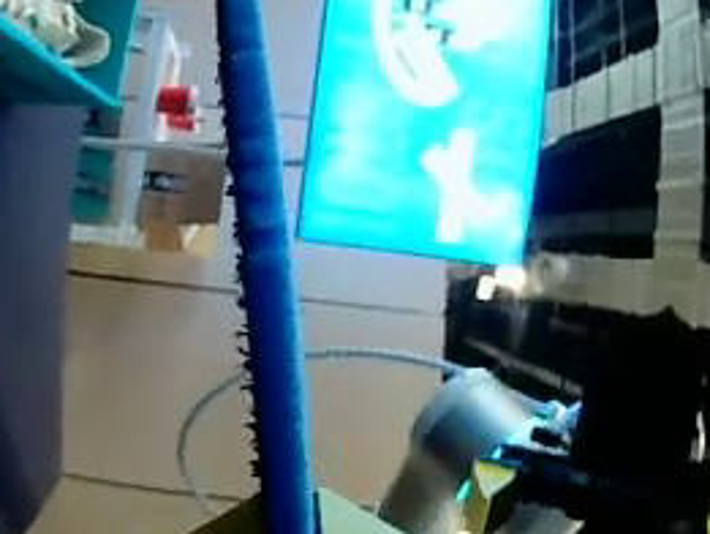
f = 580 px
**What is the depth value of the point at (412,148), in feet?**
4.9

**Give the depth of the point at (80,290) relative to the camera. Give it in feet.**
6.9

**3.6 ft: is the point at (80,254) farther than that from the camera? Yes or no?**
yes

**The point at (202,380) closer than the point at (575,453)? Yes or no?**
no

